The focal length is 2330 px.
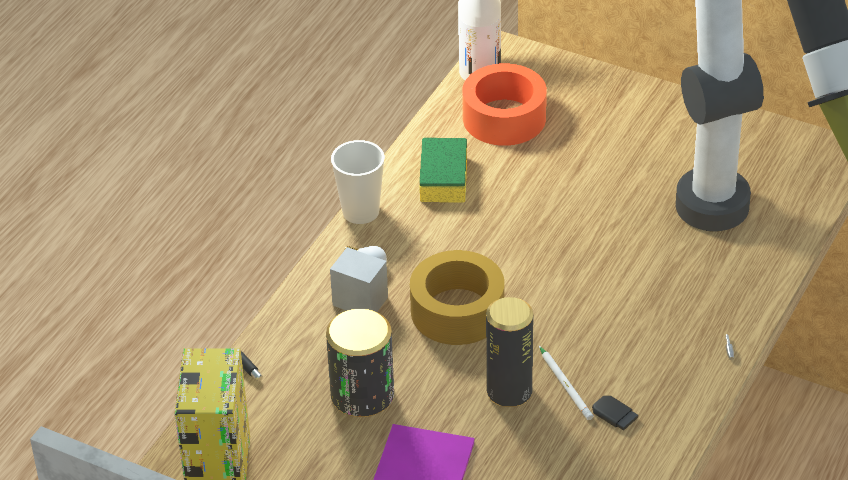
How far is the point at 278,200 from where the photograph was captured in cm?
386.1

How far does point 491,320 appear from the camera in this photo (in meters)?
2.610

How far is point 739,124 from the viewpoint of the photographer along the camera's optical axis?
2817 millimetres

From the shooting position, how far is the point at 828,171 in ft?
9.762

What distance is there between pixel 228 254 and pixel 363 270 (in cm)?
102.4

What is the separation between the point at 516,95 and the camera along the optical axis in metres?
3.084

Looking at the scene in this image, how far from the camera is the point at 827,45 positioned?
2434 mm

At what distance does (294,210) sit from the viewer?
3.842 metres

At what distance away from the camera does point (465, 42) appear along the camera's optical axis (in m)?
3.079

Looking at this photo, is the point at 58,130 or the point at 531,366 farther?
the point at 58,130

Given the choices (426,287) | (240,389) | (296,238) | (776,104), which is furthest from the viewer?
(296,238)

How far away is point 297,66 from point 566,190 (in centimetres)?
124.7

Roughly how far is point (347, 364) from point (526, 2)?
34.43 inches

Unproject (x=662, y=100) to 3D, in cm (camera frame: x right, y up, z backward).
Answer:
(31.6, 18.5, -308.5)

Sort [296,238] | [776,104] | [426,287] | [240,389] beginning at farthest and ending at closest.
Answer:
[296,238] → [776,104] → [426,287] → [240,389]

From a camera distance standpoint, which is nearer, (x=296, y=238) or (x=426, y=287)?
(x=426, y=287)

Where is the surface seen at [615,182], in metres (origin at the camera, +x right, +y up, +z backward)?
(0.244, 0.073, -2.970)

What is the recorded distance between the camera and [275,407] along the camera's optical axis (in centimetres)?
270.1

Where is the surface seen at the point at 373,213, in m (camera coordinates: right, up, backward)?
(-0.063, 0.033, -2.919)

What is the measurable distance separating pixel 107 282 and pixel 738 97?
4.345 ft

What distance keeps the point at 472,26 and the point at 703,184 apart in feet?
1.294

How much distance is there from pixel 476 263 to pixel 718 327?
0.298 m
